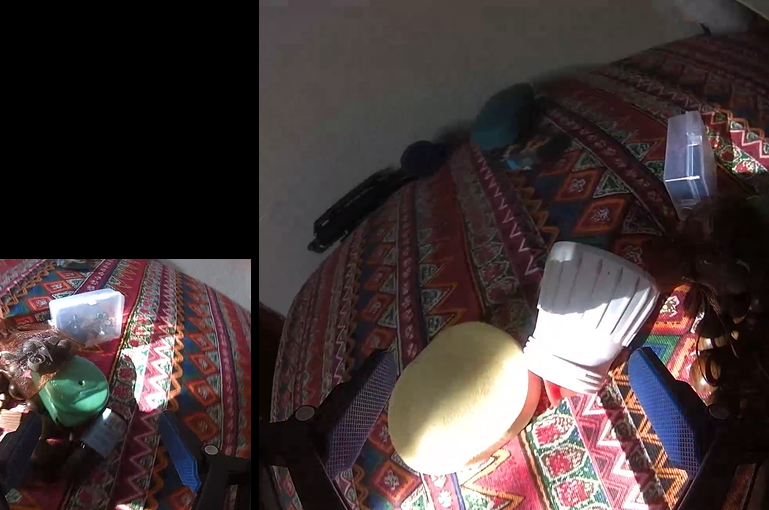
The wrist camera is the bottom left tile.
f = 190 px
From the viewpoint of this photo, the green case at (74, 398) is 11.8 centimeters away.
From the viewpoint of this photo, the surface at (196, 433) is 16.8 centimeters away.
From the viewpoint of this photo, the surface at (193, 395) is 19.0 centimeters away.
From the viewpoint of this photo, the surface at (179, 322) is 24.5 centimeters away.
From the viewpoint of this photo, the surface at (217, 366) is 22.6 centimeters away.
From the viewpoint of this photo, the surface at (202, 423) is 17.7 centimeters away.
